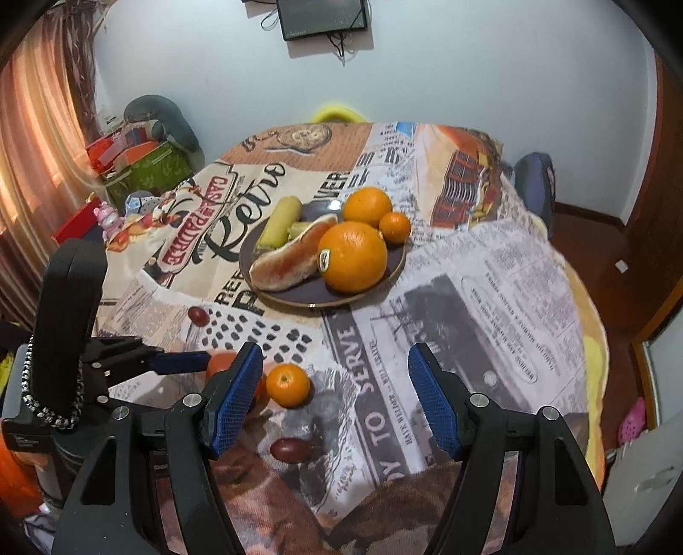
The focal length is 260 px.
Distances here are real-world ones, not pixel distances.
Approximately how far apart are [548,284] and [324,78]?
1.306 m

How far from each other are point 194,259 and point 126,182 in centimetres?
137.3

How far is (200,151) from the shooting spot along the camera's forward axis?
140.3cm

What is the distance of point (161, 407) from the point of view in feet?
0.613

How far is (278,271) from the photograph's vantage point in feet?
0.832

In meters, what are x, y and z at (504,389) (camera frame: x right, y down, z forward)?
(0.143, 0.090, 0.174)

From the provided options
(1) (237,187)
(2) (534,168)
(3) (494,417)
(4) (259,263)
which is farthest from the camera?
(2) (534,168)

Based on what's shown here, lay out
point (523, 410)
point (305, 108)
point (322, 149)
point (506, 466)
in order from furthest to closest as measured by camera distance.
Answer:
point (305, 108) > point (322, 149) > point (523, 410) > point (506, 466)

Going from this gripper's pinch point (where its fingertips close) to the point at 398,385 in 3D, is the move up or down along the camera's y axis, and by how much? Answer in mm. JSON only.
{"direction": "down", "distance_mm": 48}

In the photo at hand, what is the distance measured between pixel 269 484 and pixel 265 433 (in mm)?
42

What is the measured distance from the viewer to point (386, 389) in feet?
0.657

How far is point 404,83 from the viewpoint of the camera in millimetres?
963

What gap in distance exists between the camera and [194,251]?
35.6 centimetres

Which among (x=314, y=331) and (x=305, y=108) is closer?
(x=314, y=331)

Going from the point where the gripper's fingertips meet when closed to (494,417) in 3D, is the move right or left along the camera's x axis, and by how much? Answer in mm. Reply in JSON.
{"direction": "right", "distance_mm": 48}

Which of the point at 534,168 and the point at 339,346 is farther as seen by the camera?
the point at 534,168

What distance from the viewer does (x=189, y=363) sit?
184mm

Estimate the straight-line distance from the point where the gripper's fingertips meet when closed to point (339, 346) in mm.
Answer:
100

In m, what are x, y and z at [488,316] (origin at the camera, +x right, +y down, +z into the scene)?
(0.155, 0.033, 0.230)

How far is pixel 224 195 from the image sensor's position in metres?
0.474

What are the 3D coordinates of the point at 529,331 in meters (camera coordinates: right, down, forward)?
(0.195, 0.048, 0.206)

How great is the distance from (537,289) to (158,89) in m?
2.006

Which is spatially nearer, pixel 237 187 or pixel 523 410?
pixel 523 410

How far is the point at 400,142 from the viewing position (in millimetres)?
474

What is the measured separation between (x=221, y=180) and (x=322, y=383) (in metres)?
0.474

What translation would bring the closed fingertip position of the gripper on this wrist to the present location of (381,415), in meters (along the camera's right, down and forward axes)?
(0.036, 0.067, 0.057)

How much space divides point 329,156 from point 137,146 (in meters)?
1.329
